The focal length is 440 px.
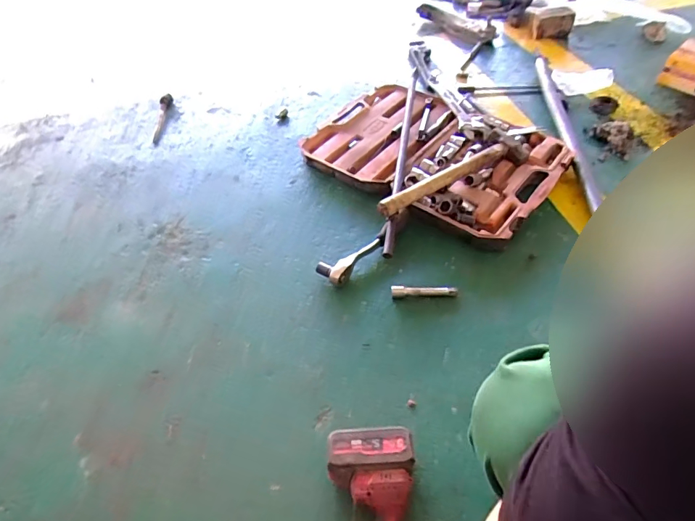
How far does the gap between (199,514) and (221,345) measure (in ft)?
0.873

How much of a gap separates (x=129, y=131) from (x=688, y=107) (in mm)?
1525

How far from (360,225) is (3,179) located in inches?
37.48

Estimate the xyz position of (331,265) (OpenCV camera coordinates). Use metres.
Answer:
(-0.033, 0.011, 0.872)

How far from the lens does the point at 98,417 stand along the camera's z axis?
709 mm

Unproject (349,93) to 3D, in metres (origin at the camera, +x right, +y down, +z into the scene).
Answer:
(0.005, -0.485, 1.265)

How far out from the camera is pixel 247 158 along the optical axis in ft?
3.684

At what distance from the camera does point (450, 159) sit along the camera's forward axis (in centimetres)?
102.8

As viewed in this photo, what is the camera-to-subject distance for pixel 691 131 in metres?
1.123

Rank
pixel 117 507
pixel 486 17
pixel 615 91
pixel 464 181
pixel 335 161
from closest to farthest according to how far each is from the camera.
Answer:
pixel 117 507
pixel 464 181
pixel 335 161
pixel 615 91
pixel 486 17

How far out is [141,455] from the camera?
0.671m

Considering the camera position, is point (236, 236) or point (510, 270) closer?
point (510, 270)

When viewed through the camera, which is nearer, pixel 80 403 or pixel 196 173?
pixel 80 403

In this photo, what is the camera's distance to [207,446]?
67.1 cm

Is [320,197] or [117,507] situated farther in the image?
[320,197]

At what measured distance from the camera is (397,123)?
3.741 feet

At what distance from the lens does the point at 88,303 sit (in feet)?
2.849

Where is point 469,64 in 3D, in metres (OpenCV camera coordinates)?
(0.390, -0.627, 1.393)

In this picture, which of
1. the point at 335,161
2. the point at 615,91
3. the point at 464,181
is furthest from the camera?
the point at 615,91

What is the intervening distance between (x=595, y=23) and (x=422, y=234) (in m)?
1.256

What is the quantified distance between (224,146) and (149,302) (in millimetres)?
506

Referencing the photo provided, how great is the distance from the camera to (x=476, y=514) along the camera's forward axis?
1.925 ft

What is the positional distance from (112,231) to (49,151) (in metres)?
0.421
